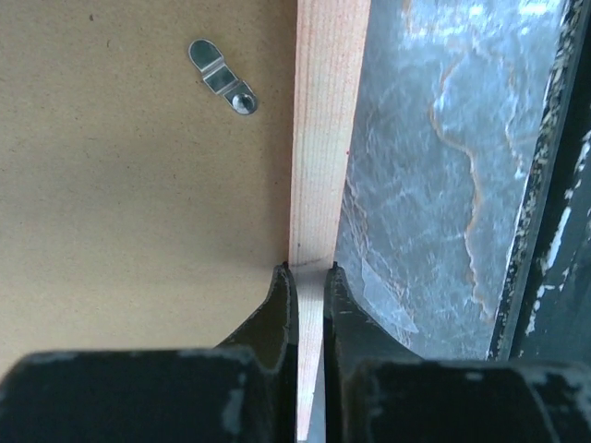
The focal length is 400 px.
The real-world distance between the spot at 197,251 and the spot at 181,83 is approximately 6 centimetres.
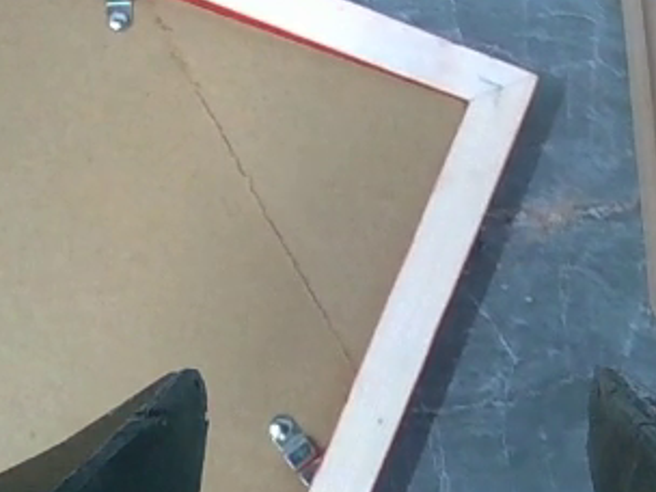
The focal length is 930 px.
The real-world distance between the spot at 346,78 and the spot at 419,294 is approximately 7 centimetres.
